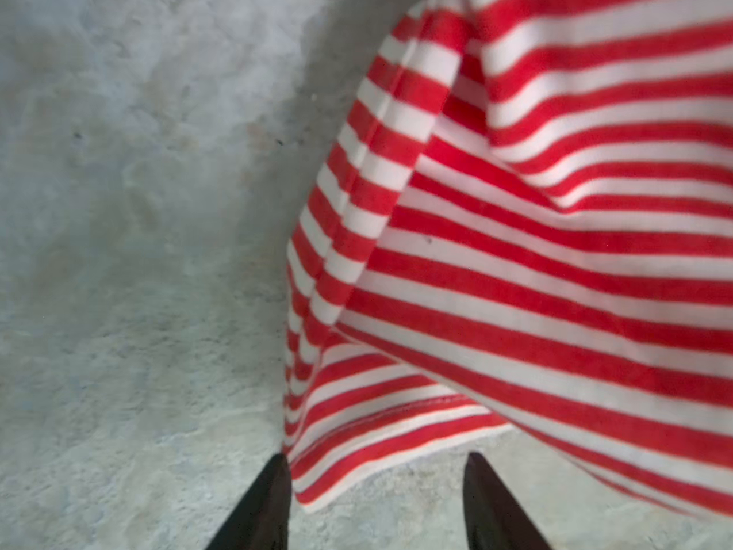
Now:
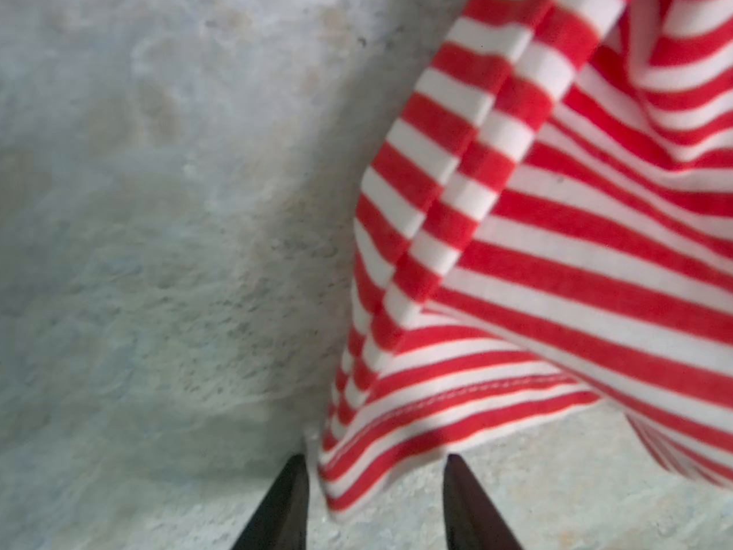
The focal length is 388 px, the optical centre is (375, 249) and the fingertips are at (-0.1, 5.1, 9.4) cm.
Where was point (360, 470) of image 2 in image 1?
[319, 471]
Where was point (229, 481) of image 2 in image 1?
[229, 475]
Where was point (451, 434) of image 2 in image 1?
[401, 443]
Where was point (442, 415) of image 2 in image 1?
[387, 427]
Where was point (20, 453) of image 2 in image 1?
[82, 448]
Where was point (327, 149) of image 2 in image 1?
[267, 222]
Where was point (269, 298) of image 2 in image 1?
[239, 334]
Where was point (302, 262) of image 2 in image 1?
[260, 306]
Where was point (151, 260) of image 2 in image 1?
[151, 311]
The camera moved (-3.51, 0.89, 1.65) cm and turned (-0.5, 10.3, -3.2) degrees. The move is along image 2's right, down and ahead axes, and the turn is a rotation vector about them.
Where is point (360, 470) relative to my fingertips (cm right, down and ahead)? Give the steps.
Match in image 1: (319, 471)
Lens distortion: small
Corrected for the turn = (319, 471) rotated by (0.5, -10.3, 3.2) degrees = (233, 471)
Parallax in x = 233 - 360 = -127 px
Pixels from centre = 233 - 375 = -142 px
Depth = (focal length * move right - pixels from centre * move ahead) / parallax = (388 * (-3.51) - (-142) * 1.65) / (-127) = (-1361.88 - (-234.3)) / (-127) = -1127.58 / (-127) = 8.9 cm
Right of the camera ≈ -0.3 cm
Down from the camera ≈ 4.7 cm
Offset = (right, down, depth) - fingertips = (-0.3, 4.7, 8.9) - (-0.1, 5.1, 9.4) = (-0.2, -0.4, -0.5) cm
Would closing now pinch that exact spot? yes
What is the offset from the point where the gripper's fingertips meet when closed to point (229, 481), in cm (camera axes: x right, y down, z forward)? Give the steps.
Match in image 1: (229, 475)
Lens distortion: small
Corrected for the turn = (229, 475) rotated by (0.5, -10.3, 3.2) degrees = (130, 480)
Parallax in x = 130 - 229 = -99 px
Pixels from centre = 130 - 375 = -245 px
Depth = (focal length * move right - pixels from centre * move ahead) / parallax = (388 * (-3.51) - (-245) * 1.65) / (-99) = (-1361.88 - (-404.25)) / (-99) = -957.63 / (-99) = 9.7 cm
Right of the camera ≈ -3.6 cm
Down from the camera ≈ 5.4 cm
Offset = (right, down, depth) - fingertips = (-3.6, 5.4, 9.7) - (-0.1, 5.1, 9.4) = (-3.5, 0.3, 0.3) cm
Would closing now pinch that exact spot? maybe
